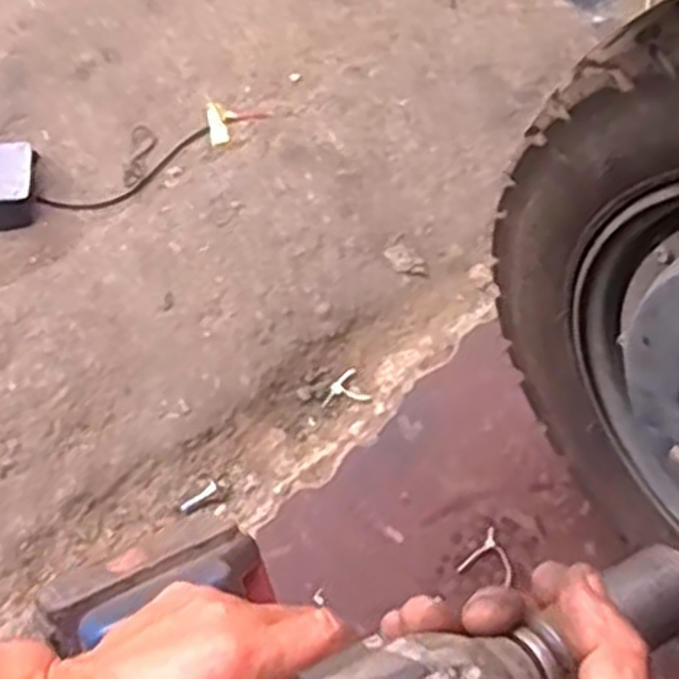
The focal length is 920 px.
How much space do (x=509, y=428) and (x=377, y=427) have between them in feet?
0.287

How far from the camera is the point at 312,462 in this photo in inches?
24.65

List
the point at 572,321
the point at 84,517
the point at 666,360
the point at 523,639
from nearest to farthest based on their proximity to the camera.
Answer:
the point at 523,639 < the point at 666,360 < the point at 572,321 < the point at 84,517

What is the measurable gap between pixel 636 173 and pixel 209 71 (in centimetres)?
50.3

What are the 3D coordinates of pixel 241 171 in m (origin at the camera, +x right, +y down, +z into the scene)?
(-0.082, -0.140, 0.754)

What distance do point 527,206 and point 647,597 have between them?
0.618 feet

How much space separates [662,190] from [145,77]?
21.23 inches

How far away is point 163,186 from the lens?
749 mm

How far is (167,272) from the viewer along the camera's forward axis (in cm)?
69.4

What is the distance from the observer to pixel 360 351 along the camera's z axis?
0.678 metres

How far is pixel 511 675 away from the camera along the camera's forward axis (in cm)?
32.5

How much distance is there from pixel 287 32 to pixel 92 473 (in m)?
0.443

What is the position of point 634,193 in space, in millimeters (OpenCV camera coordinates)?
(125, -63, 409)

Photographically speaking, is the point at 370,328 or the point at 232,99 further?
the point at 232,99

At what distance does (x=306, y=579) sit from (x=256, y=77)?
17.32 inches

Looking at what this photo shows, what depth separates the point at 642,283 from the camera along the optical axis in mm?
453

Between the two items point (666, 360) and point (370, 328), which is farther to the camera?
point (370, 328)

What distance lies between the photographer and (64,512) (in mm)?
599

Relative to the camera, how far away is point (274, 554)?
595 mm

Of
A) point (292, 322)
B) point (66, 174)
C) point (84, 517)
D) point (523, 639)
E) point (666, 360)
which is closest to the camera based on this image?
point (523, 639)

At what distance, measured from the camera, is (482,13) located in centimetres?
87.3

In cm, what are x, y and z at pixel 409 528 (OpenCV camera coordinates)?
(4.3, 12.0, 60.8)

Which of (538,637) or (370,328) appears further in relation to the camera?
(370,328)
